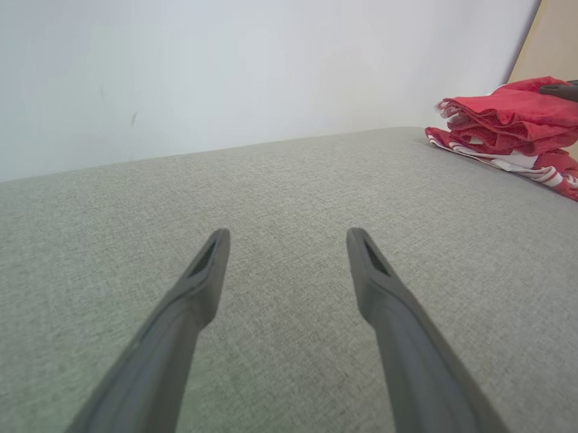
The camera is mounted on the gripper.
lens-to-spot at pixel (x=70, y=118) distance (mm) ... 333
sensor-to-spot at pixel (x=19, y=118) distance (mm) ... 303
the spot at pixel (x=264, y=168) depth (mm) ... 260
true distance the spot at pixel (x=177, y=70) to the spot at pixel (x=19, y=118) (mm) ... 189
depth margin the spot at pixel (x=475, y=26) over the spot at pixel (x=177, y=70) (mm) ... 341
the spot at pixel (x=51, y=82) depth (mm) ... 306
the spot at pixel (x=391, y=362) camera distance (mm) ... 67
